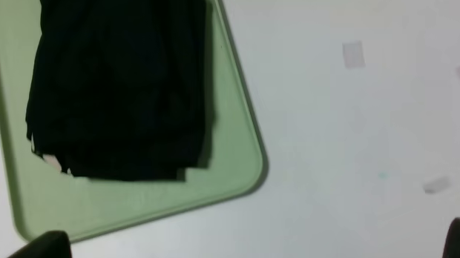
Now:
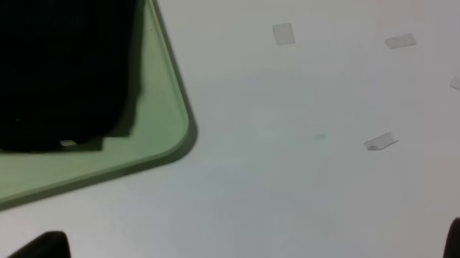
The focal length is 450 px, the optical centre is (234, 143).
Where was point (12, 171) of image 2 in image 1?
[111, 199]
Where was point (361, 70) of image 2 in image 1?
[428, 102]
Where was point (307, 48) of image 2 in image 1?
[376, 73]
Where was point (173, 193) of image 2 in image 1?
[249, 226]
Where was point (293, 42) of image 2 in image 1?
[362, 65]
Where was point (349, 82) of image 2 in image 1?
[415, 116]
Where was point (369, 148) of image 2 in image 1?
[425, 190]
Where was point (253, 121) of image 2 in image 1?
[320, 156]
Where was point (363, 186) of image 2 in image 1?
[417, 229]
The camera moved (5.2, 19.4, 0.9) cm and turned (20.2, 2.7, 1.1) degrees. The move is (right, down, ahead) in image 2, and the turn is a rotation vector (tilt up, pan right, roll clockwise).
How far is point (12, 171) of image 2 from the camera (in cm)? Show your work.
Match in image 1: (111, 199)
Lens distortion: small
Corrected for the turn = (111, 199) rotated by (-20.2, -2.7, -1.1) degrees = (74, 381)
Shift in y = 381 - 171 = 210 px
Pixels from centre = 381 - 143 = 238 px
Depth = (focal length · move down - pixels from centre · move ahead) / shift = (450 · 19.4 - 238 · 0.9) / 210 = (8730 - 214.2) / 210 = 8515.8 / 210 = 40.6 cm
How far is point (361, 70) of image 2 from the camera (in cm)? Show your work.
Match in image 1: (428, 102)
Lens distortion: small
Corrected for the turn = (428, 102) rotated by (-20.2, -2.7, -1.1) degrees = (409, 259)
Shift in y = 259 - 70 = 189 px
Pixels from centre = 259 - 143 = 116 px
Depth = (focal length · move down - pixels from centre · move ahead) / shift = (450 · 19.4 - 116 · 0.9) / 189 = (8730 - 104.4) / 189 = 8625.6 / 189 = 45.6 cm
